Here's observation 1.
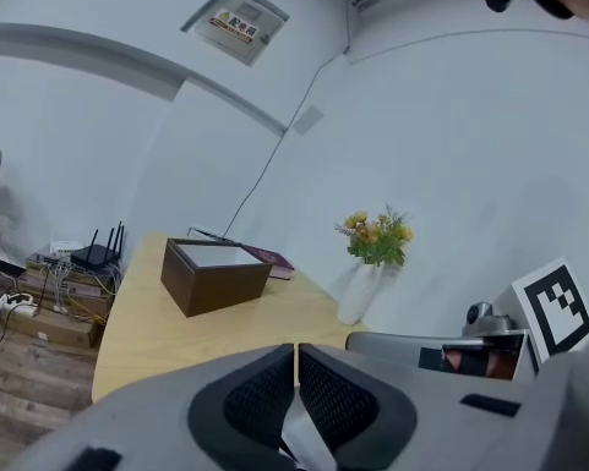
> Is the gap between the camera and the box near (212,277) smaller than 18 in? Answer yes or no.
Yes.
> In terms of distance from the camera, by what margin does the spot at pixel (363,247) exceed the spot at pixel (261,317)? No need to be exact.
4 in.
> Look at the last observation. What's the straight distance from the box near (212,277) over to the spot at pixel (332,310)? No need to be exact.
15 in.
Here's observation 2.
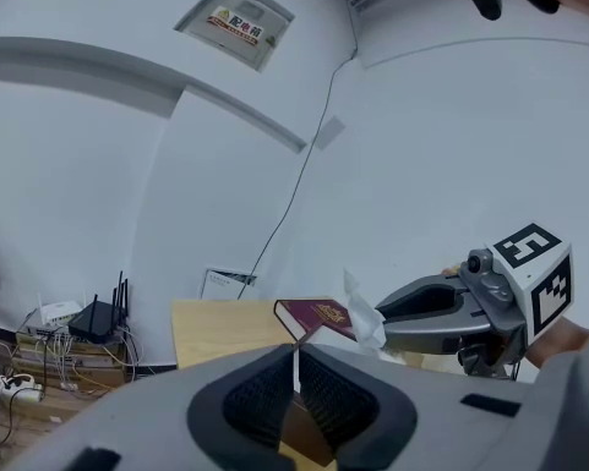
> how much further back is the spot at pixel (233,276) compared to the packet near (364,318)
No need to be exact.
32 in.
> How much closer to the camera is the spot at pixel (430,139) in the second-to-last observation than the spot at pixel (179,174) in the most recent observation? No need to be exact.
8 in.
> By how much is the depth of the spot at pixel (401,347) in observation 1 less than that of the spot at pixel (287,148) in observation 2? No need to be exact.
35 in.
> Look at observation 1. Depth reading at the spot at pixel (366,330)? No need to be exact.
19 in.
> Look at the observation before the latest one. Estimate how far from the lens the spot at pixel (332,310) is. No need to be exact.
21 in.
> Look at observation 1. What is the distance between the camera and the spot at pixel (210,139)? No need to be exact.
37 in.
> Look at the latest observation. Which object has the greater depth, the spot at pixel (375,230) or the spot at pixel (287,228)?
The spot at pixel (287,228).
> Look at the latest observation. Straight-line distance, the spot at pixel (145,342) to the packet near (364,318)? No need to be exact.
44 in.
